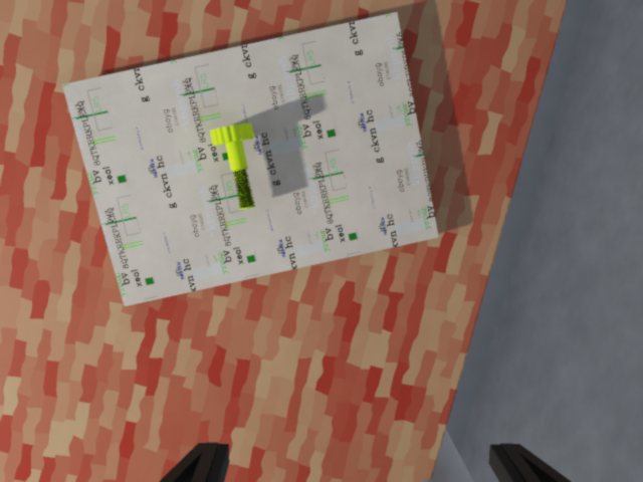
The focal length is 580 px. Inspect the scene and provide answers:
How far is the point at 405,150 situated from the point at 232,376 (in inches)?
8.60

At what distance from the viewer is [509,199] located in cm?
44.5

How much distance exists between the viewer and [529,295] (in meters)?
1.093

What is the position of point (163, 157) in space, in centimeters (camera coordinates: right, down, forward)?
(-11.3, -6.0, 41.6)

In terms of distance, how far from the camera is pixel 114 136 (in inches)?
16.24

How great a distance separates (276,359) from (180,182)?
0.510 feet

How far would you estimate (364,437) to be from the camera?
1.544ft

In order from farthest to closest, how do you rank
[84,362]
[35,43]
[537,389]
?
[537,389], [84,362], [35,43]

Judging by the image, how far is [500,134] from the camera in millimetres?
437

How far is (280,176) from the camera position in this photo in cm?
42.2

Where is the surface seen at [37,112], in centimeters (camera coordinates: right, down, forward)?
(-20.4, -9.2, 42.1)

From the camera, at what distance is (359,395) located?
0.465m

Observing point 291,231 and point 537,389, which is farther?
point 537,389

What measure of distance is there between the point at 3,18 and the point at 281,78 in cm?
20.0

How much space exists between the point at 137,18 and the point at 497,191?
0.957ft

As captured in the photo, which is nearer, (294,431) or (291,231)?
(291,231)

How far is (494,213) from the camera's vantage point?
0.446 m
